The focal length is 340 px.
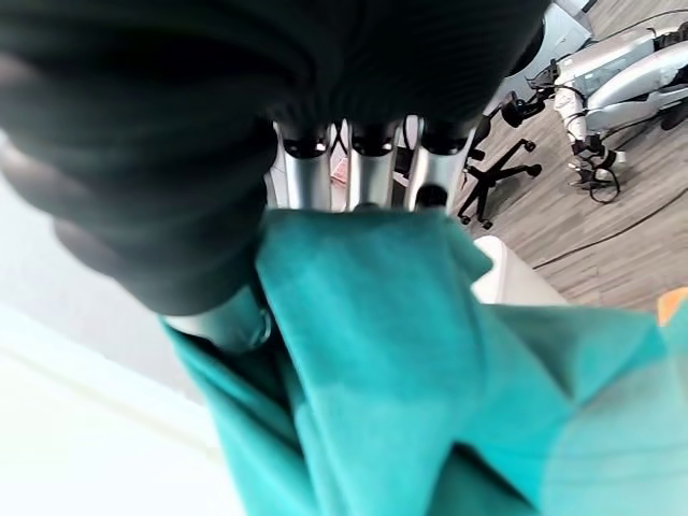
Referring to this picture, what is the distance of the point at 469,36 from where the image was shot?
6.1 centimetres

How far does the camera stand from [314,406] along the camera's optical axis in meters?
0.077

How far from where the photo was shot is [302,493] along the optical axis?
79mm

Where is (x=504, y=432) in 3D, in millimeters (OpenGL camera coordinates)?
(41, -37, -80)

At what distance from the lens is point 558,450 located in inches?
3.25

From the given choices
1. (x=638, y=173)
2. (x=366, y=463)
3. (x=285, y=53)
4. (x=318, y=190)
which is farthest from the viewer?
(x=638, y=173)

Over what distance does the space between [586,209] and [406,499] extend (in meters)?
1.974

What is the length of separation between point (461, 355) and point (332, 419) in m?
0.032

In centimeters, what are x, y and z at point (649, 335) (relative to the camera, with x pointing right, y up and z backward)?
(8.8, -1.7, -9.2)

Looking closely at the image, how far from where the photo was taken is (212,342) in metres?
0.084

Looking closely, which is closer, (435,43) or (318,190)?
(435,43)

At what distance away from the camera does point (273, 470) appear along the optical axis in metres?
0.080

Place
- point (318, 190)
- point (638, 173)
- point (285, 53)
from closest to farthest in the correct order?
point (285, 53) → point (318, 190) → point (638, 173)

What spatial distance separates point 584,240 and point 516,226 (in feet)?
1.400

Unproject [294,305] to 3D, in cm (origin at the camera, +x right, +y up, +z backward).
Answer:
(-0.8, -0.7, -8.0)

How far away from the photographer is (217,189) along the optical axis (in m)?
0.061

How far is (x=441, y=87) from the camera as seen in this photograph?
0.234ft

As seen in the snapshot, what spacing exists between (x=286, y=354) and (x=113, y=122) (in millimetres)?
59

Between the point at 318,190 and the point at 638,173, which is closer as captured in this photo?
the point at 318,190

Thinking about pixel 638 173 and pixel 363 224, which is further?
pixel 638 173

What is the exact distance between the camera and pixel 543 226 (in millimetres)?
1780

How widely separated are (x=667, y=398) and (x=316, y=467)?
92 mm
